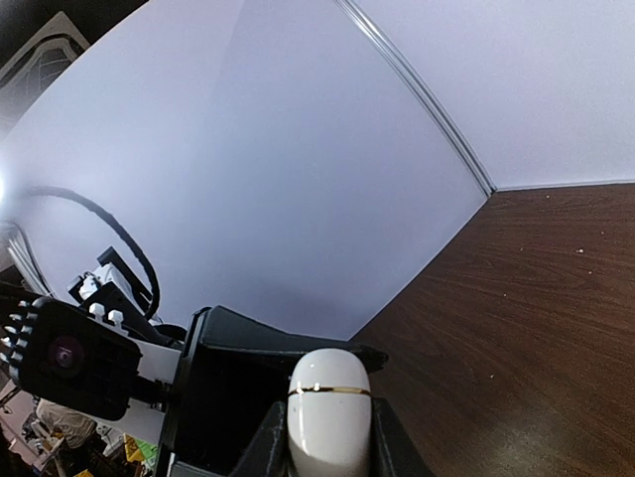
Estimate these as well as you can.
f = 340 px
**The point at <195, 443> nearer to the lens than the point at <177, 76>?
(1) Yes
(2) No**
(1)

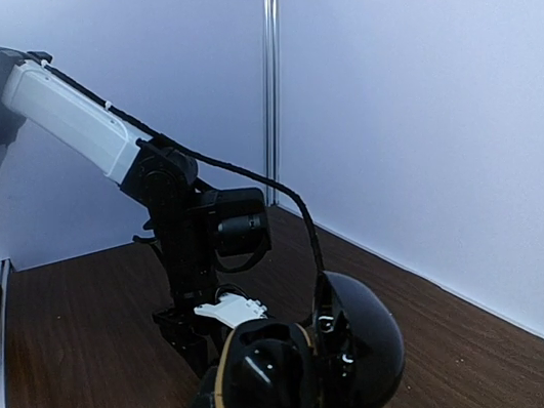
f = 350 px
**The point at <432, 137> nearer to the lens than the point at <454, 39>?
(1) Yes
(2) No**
(2)

